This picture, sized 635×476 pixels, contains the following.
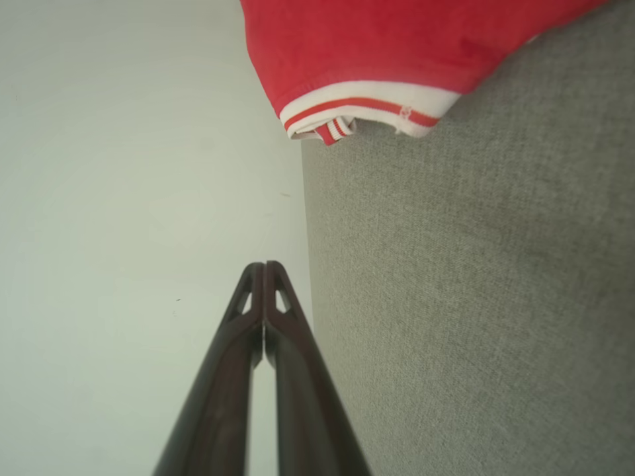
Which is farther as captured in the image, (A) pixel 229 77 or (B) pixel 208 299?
(B) pixel 208 299

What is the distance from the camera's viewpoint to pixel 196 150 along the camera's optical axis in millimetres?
494

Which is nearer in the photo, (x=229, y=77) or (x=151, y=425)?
(x=229, y=77)

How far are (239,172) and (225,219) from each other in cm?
8.4

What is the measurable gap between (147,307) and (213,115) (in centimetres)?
35.2

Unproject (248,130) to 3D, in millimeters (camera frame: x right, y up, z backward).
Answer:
(-108, 165, -505)

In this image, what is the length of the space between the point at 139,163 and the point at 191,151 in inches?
3.23

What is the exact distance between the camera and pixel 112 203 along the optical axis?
0.484 meters

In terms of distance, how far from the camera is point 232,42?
0.458 metres

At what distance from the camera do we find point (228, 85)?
0.476m

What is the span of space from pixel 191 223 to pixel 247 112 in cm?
19.8

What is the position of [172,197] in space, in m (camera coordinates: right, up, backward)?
(-0.235, 0.066, -0.508)

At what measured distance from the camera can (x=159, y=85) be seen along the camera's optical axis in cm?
45.1

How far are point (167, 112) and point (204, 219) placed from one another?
16.8 cm

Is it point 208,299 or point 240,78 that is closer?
point 240,78

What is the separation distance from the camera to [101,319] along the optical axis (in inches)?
20.50

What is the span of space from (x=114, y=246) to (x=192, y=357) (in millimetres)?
259

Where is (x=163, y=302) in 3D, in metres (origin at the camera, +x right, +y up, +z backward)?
(-0.282, -0.117, -0.558)

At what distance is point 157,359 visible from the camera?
58.0 cm

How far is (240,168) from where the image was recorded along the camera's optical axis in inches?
20.52

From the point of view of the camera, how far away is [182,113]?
1.547 ft
